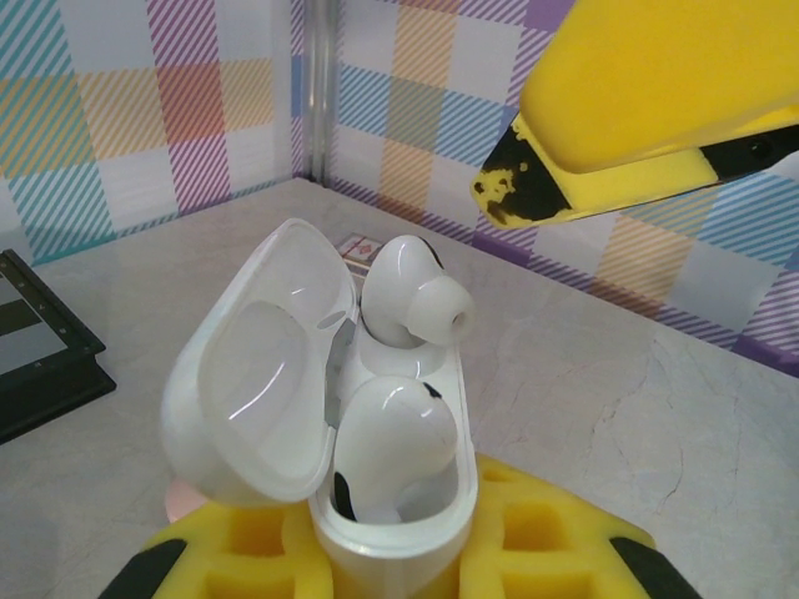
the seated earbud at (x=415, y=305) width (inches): 0.7
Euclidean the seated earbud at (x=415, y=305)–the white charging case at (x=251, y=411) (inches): 1.5
